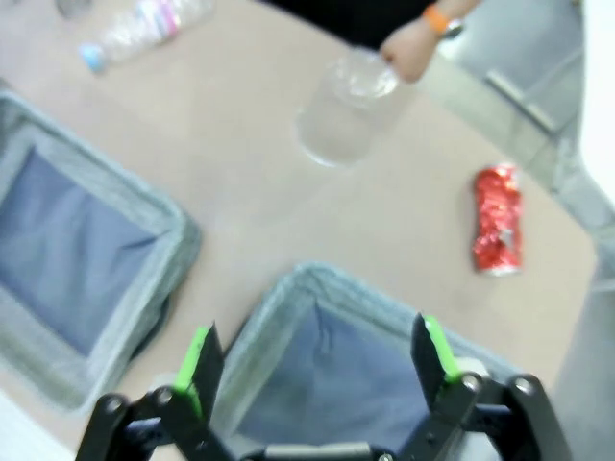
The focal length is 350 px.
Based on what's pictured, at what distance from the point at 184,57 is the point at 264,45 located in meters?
0.099

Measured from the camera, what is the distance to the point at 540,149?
1.557 meters

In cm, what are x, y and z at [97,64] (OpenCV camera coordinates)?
(-25.2, -20.9, 33.6)

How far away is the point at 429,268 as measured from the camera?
37.3 cm

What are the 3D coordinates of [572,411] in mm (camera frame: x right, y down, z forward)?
(1430, 936, 1326)

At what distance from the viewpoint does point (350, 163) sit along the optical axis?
0.378 m

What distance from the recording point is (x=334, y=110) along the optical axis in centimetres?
38.6

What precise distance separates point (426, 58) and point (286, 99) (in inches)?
9.32

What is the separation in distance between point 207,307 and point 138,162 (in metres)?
0.172

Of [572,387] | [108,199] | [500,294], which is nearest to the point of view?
[108,199]

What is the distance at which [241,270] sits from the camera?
345mm

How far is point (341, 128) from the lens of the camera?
38.3 cm

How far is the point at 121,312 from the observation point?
31.2cm

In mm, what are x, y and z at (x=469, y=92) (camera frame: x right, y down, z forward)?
(818, -727, 1535)

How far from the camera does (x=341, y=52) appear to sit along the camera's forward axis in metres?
0.401

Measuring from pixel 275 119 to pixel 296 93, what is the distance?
0.043 meters

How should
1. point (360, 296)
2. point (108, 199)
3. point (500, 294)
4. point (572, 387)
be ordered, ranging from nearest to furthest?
1. point (360, 296)
2. point (108, 199)
3. point (500, 294)
4. point (572, 387)

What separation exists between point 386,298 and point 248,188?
17.7 centimetres

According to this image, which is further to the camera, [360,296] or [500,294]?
[500,294]

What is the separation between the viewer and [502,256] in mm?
340

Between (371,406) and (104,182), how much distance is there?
1.199 feet

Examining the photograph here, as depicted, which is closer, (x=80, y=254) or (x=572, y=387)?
(x=80, y=254)
